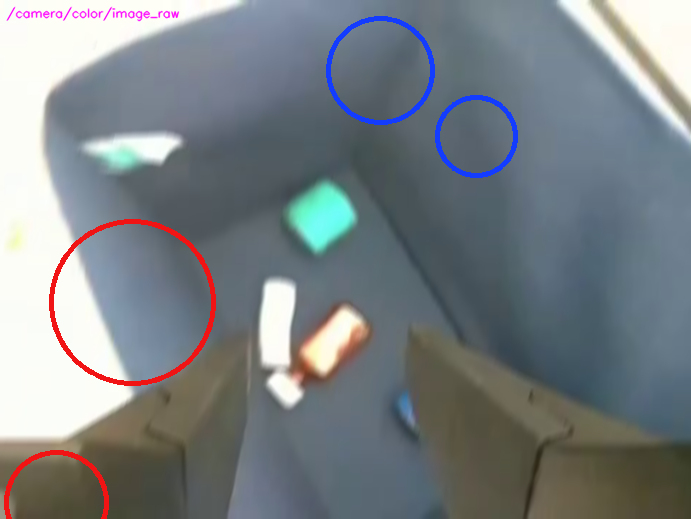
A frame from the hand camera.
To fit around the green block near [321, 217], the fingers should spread 0.062 m.
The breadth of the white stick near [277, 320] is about 0.033 m.
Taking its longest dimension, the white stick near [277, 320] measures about 0.086 m.
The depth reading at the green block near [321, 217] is 0.444 m.
